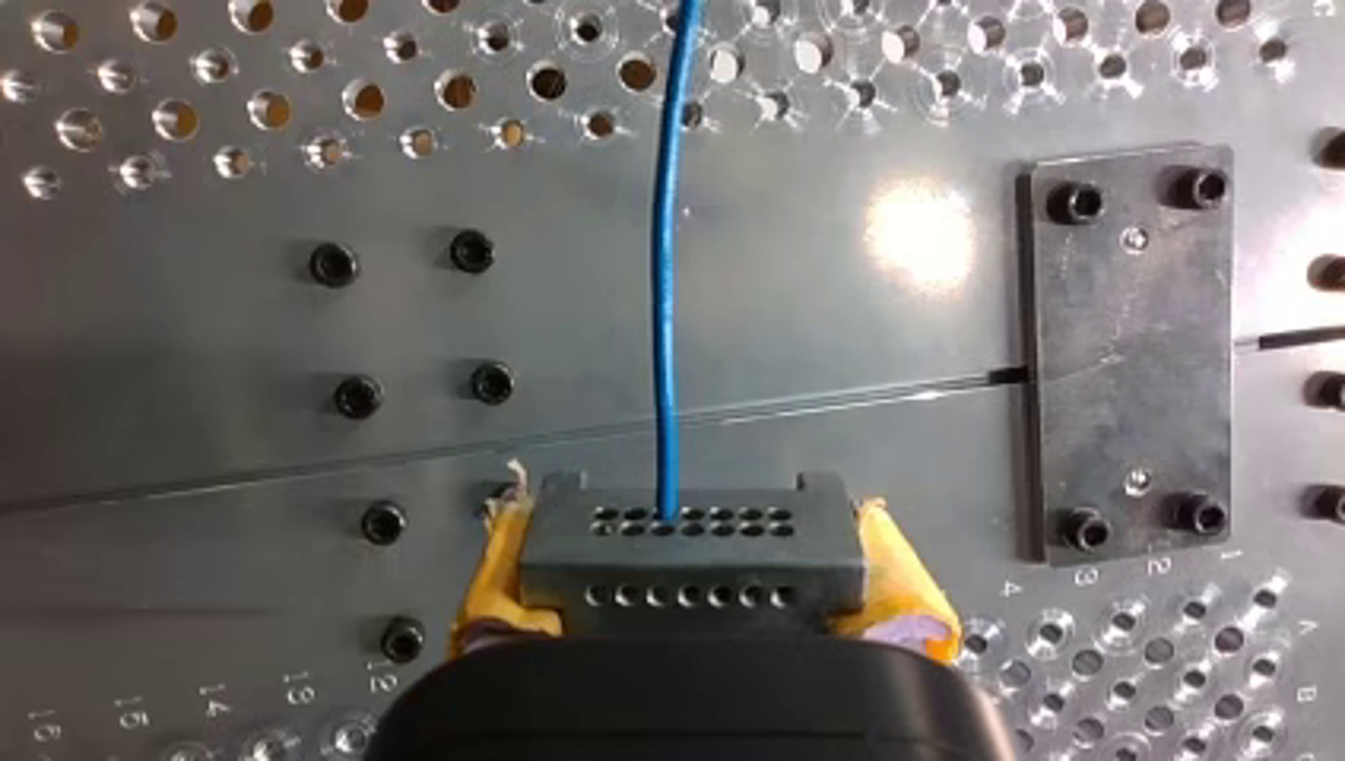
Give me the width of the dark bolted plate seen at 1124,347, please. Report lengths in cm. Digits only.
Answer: 5.1
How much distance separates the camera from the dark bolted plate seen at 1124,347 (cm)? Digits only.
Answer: 23.3
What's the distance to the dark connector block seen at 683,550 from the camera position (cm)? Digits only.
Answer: 11.4
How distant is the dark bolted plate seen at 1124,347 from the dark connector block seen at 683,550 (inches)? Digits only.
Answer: 6.4
